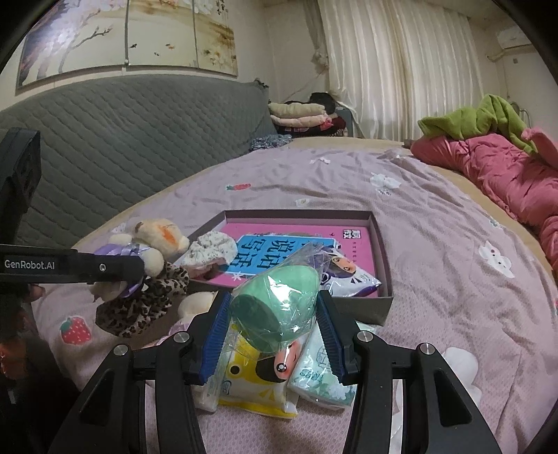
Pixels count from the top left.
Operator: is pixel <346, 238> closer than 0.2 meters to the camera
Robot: no
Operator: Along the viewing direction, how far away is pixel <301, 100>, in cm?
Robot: 237.2
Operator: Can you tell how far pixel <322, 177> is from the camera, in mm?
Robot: 615
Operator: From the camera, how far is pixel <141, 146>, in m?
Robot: 0.666
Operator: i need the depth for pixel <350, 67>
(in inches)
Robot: 75.8
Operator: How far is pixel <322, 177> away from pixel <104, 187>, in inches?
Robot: 28.1
